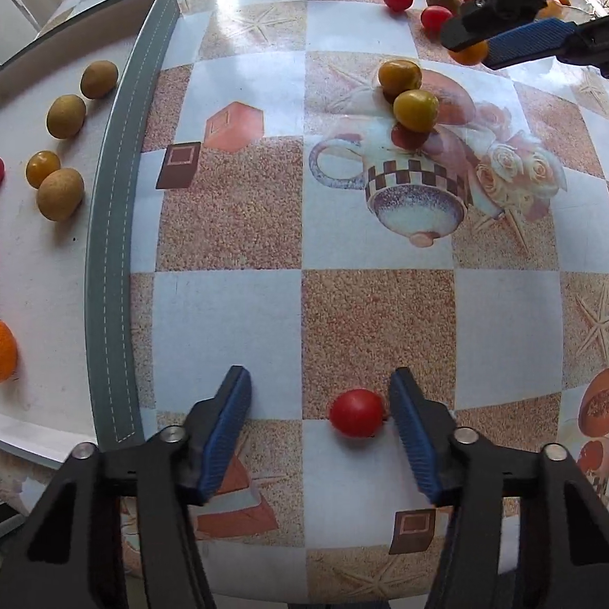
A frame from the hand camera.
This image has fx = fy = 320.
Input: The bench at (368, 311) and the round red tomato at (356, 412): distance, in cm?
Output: Roughly 4 cm.
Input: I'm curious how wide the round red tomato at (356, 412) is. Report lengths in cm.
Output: Around 2 cm across.
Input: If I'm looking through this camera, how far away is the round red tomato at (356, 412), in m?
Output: Roughly 0.11 m.
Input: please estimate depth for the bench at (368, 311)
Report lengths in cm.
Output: 13 cm, roughly.
